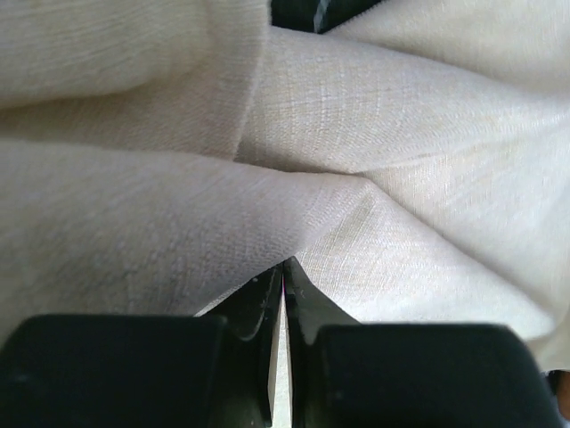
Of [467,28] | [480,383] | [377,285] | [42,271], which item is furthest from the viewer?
[377,285]

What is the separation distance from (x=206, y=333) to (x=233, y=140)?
89 mm

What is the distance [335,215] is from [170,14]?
3.34 inches

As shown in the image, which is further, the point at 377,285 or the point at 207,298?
the point at 377,285

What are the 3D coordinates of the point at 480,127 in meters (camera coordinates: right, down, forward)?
(0.085, -0.039, 0.150)

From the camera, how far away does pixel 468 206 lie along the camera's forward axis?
185 mm

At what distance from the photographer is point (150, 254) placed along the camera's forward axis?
98 mm

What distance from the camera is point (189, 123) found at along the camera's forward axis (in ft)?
0.354

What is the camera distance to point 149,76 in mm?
100

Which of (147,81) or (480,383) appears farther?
(147,81)

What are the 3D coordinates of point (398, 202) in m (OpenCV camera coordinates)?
(0.052, -0.007, 0.162)

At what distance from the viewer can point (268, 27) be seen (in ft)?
0.340

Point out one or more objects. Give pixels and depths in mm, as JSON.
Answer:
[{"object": "cloth", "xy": [356, 134], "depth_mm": 128}]

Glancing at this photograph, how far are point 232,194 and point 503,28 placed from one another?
0.445 feet

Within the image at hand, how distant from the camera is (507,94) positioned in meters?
0.153

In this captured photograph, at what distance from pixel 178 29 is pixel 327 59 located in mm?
48

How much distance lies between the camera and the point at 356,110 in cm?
12.4

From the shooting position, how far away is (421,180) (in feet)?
0.530
